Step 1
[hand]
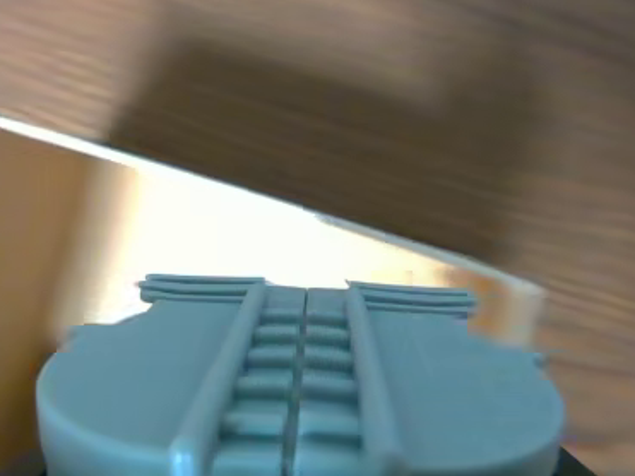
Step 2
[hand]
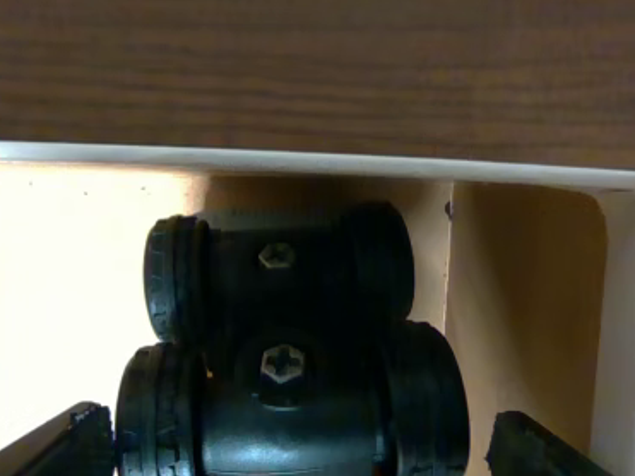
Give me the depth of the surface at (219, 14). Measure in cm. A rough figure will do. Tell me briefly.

Somewhere near 17cm.

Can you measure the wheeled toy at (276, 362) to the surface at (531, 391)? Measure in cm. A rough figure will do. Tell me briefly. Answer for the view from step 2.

Around 5cm.

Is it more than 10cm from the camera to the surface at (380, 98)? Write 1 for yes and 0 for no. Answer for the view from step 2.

1

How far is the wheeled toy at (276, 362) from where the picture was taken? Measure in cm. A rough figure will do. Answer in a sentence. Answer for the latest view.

I'd say 10cm.

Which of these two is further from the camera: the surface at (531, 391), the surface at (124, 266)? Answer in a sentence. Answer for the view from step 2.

It would be the surface at (124, 266).

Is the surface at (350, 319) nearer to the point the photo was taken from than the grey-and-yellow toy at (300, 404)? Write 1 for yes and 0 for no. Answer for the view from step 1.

0

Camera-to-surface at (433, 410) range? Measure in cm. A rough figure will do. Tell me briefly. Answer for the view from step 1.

Roughly 7cm.

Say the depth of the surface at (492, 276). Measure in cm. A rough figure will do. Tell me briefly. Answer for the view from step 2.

Roughly 14cm.

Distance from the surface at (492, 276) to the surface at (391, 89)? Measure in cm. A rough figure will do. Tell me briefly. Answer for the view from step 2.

Around 7cm.

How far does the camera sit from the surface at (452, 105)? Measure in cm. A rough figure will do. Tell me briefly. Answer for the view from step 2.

17cm from the camera.

